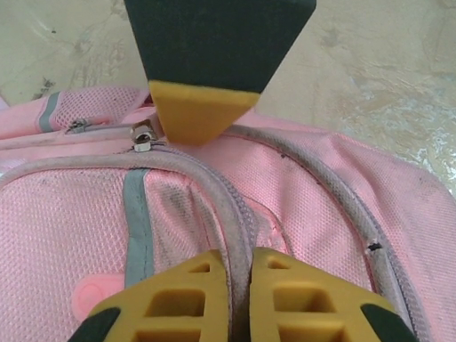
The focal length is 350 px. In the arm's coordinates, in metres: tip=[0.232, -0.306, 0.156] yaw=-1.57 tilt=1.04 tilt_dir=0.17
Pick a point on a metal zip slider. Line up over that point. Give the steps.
Metal zip slider: at (142, 133)
Where the gripper would land: (237, 264)
Gap right in the image ≈ -0.038 m
Gap up in the image ≈ 0.050 m
Image right, in the arm's axes = (cos(yaw), sin(yaw)) = (cos(-1.57), sin(-1.57)) = (0.001, -1.000)
Image up, in the arm's axes = (-sin(yaw), cos(yaw)) = (1.000, 0.001)
Move = gap right × image right + gap up × image up = -0.038 × (0.001, -1.000) + 0.050 × (1.000, 0.001) = (0.050, 0.038) m
Goal = tip + move = (0.232, -0.306) + (0.050, 0.038) = (0.282, -0.268) m
Distance to move = √(0.050² + 0.038²) = 0.063 m
Lined up already (within 0.02 m)? 0.063 ≥ 0.02, so no
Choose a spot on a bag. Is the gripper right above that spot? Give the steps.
Bag: at (76, 207)
Where the gripper would land: (237, 264)
Gap right in the image ≈ -0.061 m
Gap up in the image ≈ 0.024 m
Image right, in the arm's axes = (cos(yaw), sin(yaw)) = (cos(-1.57), sin(-1.57)) = (0.001, -1.000)
Image up, in the arm's axes = (-sin(yaw), cos(yaw)) = (1.000, 0.001)
Move = gap right × image right + gap up × image up = -0.061 × (0.001, -1.000) + 0.024 × (1.000, 0.001) = (0.024, 0.061) m
Goal = tip + move = (0.232, -0.306) + (0.024, 0.061) = (0.256, -0.245) m
Distance to move = √(0.024² + 0.061²) = 0.066 m
Lined up (within 0.02 m)? 0.066 ≥ 0.02, so no
